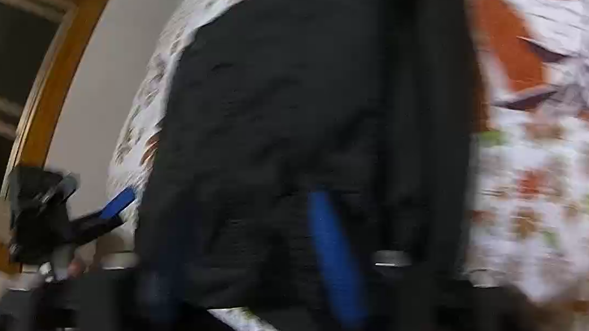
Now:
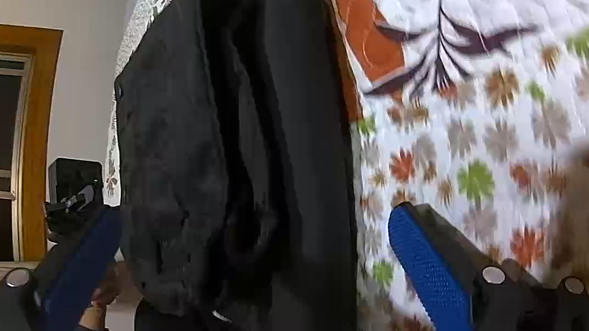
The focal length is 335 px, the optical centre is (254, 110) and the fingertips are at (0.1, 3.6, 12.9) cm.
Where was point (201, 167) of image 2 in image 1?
[343, 139]
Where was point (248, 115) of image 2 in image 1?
[409, 94]
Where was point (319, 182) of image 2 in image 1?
[451, 185]
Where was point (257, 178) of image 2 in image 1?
[408, 165]
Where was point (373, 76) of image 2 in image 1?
[511, 89]
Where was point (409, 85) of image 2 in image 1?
[547, 104]
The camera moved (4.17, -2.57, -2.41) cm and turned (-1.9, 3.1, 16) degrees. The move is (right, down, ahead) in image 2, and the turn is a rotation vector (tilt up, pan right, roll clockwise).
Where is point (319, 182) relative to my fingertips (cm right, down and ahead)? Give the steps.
Same point in image 1: (451, 185)
Lens distortion: too large to triangulate
Estimated depth ≈ 13.4 cm
Right of the camera ≈ 2.7 cm
Down from the camera ≈ 3.0 cm
From the fingertips = (right, down, depth) − fingertips = (2.7, 3.0, 13.4) − (0.1, 3.6, 12.9) = (2.6, -0.6, 0.5) cm
Between the fingers? maybe
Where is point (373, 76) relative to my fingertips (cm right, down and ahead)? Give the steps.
Same point in image 1: (511, 89)
Lens distortion: too large to triangulate
Estimated depth ≈ 13.5 cm
Right of the camera ≈ 5.1 cm
Down from the camera ≈ -1.4 cm
From the fingertips = (right, down, depth) − fingertips = (5.1, -1.4, 13.5) − (0.1, 3.6, 12.9) = (5.0, -5.0, 0.6) cm
Between the fingers? no
